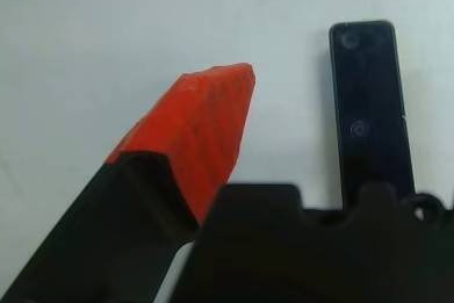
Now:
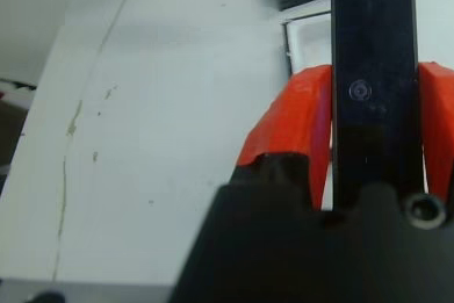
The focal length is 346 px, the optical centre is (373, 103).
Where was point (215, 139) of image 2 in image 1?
out of view
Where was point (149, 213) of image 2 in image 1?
out of view
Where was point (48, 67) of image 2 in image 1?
out of view
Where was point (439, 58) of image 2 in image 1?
out of view
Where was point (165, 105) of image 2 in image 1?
out of view
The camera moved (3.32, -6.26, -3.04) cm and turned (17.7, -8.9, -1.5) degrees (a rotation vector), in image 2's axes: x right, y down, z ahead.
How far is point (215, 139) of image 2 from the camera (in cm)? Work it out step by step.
In image 1: out of view, so can't triangulate
Estimated depth ≈ 22.2 cm
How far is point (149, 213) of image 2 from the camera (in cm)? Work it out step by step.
In image 1: out of view, so can't triangulate
Estimated depth ≈ 20.3 cm
